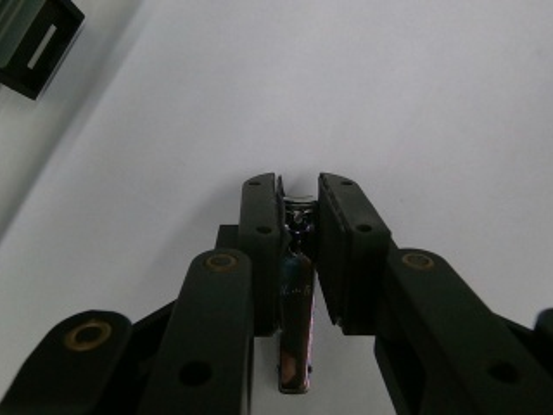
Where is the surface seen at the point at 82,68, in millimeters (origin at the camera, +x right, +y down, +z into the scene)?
(-54, -39, 104)

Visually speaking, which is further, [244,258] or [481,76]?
[481,76]

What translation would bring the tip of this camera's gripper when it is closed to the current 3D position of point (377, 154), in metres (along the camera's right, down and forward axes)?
(0.022, -0.018, 0.003)

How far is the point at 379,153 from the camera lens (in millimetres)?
115

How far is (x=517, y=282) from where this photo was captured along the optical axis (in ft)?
0.40

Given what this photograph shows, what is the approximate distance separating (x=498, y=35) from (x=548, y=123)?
3.3 centimetres

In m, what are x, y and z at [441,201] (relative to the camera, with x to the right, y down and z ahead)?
(0.052, -0.002, 0.117)

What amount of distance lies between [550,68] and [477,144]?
0.04m

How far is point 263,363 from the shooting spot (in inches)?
4.32

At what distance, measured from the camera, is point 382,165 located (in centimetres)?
11.5

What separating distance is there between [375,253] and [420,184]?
5.1cm

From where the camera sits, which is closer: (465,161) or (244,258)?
(244,258)

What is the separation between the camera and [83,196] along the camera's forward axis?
0.10 metres

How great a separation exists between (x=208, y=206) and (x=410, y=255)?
0.06 metres

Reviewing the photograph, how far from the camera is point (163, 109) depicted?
0.11 meters

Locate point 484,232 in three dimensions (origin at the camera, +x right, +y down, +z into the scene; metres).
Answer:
(0.066, 0.008, 0.119)

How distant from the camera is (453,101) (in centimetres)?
11.8

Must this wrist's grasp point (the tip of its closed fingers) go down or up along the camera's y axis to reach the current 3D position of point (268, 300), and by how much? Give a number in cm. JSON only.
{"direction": "down", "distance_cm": 1.7}

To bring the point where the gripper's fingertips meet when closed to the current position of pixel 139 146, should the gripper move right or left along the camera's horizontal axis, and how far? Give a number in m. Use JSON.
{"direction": "left", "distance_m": 0.048}

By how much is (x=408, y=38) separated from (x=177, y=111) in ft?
0.24

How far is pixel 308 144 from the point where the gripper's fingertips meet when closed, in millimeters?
21

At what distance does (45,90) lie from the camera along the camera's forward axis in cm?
10.2

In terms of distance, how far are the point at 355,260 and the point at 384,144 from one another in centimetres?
5.3

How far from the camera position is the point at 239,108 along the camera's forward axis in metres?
0.11

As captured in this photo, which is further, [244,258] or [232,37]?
[232,37]
